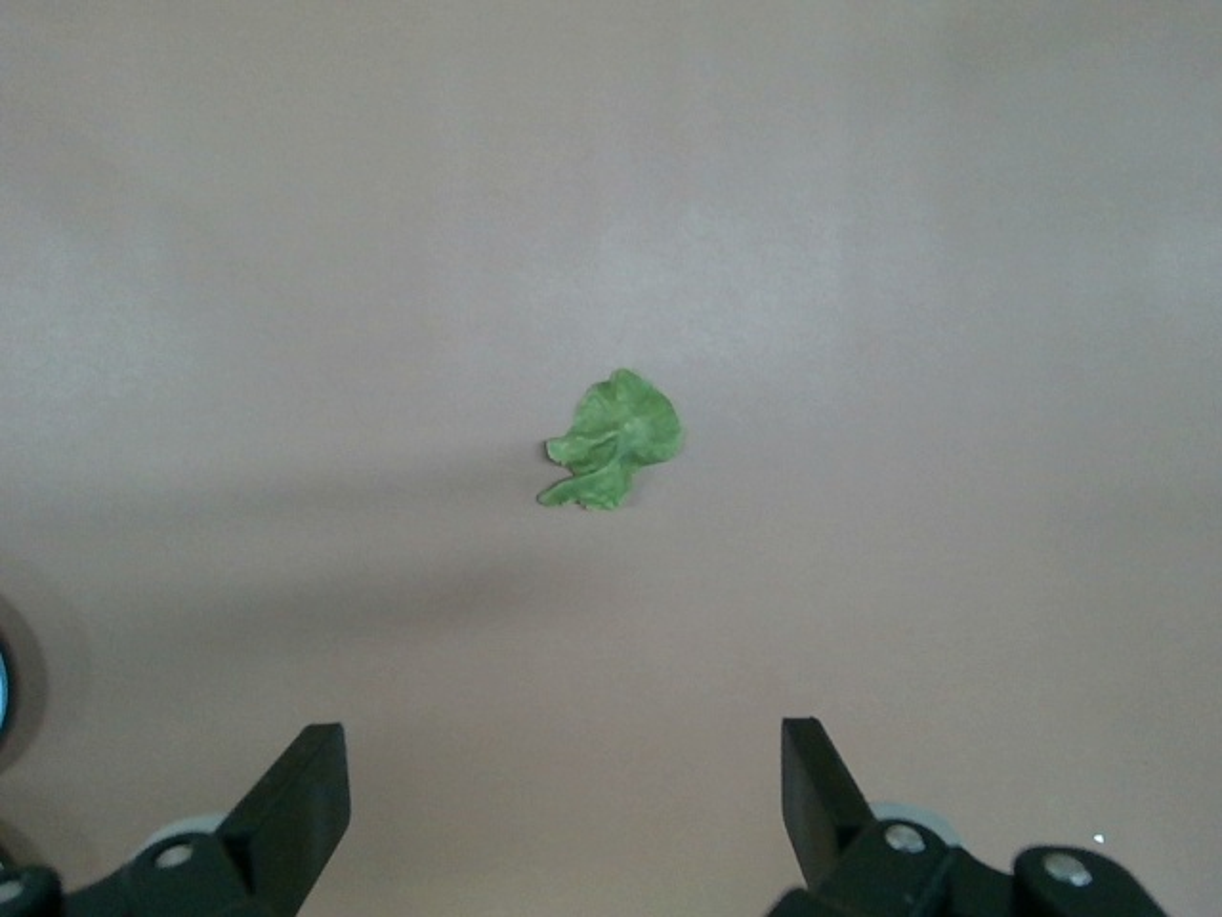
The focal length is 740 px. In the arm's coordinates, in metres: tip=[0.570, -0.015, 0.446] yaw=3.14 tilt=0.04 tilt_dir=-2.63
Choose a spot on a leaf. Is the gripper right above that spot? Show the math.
Leaf: pixel (625, 428)
Spot straight below the gripper: (580, 483)
Error right in the image ≈ 0.037 m
Error up in the image ≈ 0.043 m
Image right, in the arm's axes = (cos(yaw), sin(yaw)) = (cos(3.14), sin(3.14)) = (-1.000, 0.002)
Image up, in the arm's axes = (-sin(yaw), cos(yaw)) = (-0.002, -1.000)
Move = error right · image right + error up · image up = 0.037 · (-1.000, 0.002) + 0.043 · (-0.002, -1.000) = (-0.037, -0.043) m
Target = tip + move = (0.570, -0.015) + (-0.037, -0.043) = (0.533, -0.058) m
Distance to move = √((-0.037)² + (-0.043)²) = 0.057 m
Lined up (within 0.02 m)? 0.057 ≥ 0.02, so no
